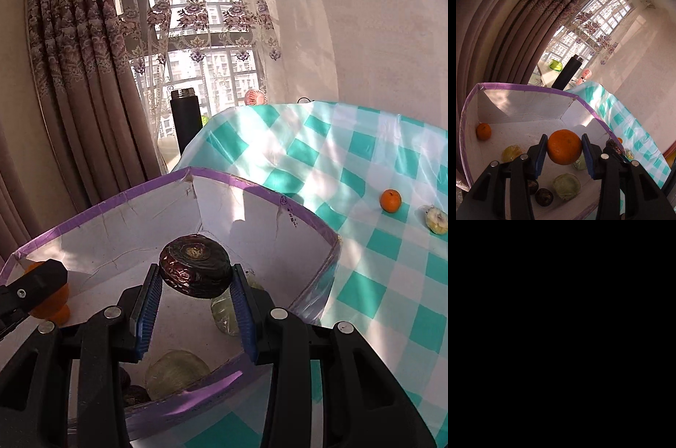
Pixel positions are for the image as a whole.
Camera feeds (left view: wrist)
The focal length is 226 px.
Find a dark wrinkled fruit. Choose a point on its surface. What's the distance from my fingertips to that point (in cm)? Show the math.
Where the fingertips would meet: at (197, 276), depth ≈ 12.9 cm
Dark wrinkled fruit: at (195, 271), depth ≈ 10.7 cm
Forward = object depth − fingertip depth = 10.7 − 12.9 = -2.2 cm
Right of the fingertips ≈ -0.1 cm
Down from the fingertips ≈ -0.9 cm
Total distance = √(forward² + right² + down²) = √((-2.2)² + (-0.1)² + (-0.9)²) = 2.4 cm
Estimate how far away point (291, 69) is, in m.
0.858
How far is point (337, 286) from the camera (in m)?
0.232
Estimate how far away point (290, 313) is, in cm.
7.7
